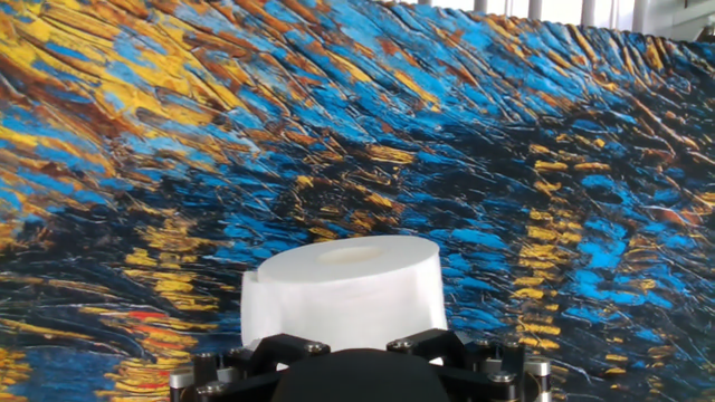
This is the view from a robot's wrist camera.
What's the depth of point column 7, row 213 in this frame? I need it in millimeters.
341 mm.
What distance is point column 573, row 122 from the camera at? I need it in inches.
It's 15.0 in away.
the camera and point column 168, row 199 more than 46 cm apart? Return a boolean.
false
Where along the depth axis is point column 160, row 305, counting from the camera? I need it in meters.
0.358 m.
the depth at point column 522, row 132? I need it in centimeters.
That's 37.5 cm.
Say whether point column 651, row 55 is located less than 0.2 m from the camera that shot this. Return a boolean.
false
